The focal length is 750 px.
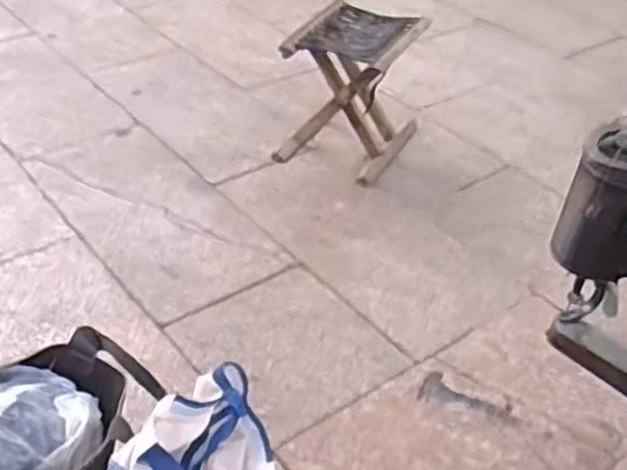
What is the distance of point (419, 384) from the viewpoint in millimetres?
1110

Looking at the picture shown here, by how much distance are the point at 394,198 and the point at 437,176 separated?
12.1 cm

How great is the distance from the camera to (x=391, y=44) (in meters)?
1.383

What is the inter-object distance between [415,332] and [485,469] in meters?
0.248

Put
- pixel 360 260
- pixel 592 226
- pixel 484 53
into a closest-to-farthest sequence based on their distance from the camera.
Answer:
pixel 592 226
pixel 360 260
pixel 484 53

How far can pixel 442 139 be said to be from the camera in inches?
62.73

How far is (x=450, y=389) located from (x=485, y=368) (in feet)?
0.224

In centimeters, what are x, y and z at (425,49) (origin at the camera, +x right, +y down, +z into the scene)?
(27.5, -46.2, 193.5)

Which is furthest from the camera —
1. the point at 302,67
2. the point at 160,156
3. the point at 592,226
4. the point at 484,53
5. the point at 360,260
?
the point at 484,53

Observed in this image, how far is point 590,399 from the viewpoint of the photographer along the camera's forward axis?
1.106 m

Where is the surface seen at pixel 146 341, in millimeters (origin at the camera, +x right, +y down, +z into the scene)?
(-258, 164, 1122)

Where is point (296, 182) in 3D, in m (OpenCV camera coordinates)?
(-0.036, -0.100, 1.453)

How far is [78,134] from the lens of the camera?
1.495 metres

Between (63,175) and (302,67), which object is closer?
(63,175)

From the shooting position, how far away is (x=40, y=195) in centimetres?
135.0

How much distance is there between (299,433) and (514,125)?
0.926 metres

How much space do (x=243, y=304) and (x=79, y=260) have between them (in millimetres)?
293

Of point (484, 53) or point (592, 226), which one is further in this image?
point (484, 53)

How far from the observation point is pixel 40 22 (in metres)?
1.862

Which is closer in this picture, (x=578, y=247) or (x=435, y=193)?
(x=578, y=247)

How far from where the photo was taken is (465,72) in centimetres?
186.4

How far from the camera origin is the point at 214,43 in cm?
184.0

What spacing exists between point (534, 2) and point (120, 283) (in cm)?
152.8
